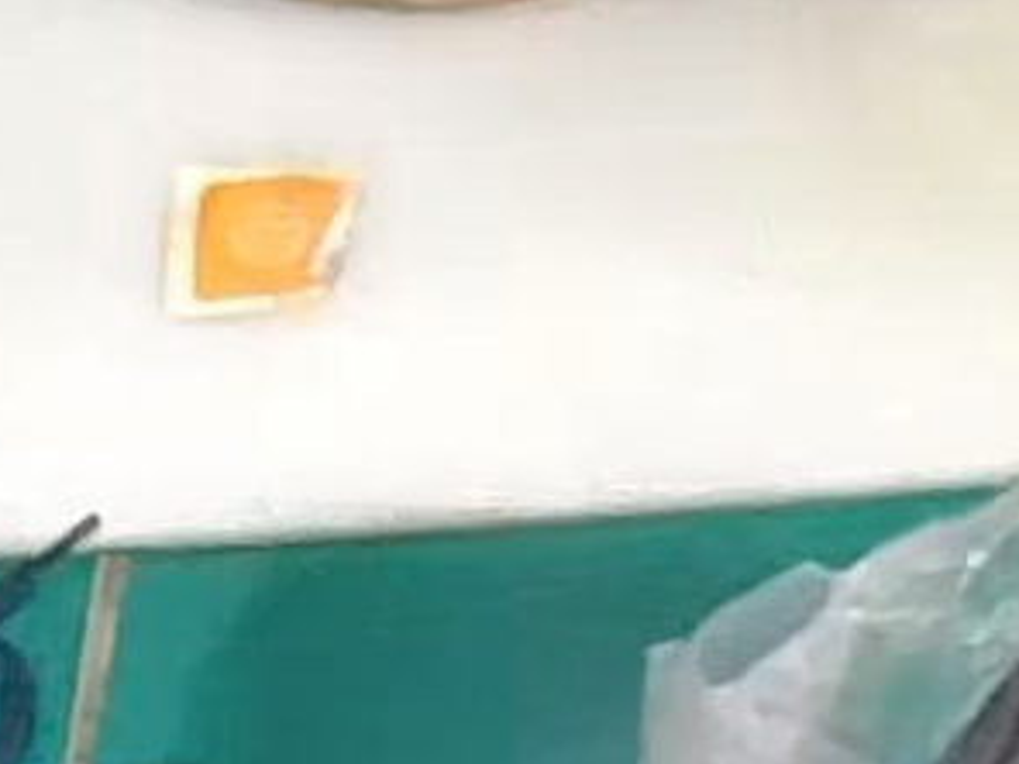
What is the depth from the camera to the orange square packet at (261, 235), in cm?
60.6
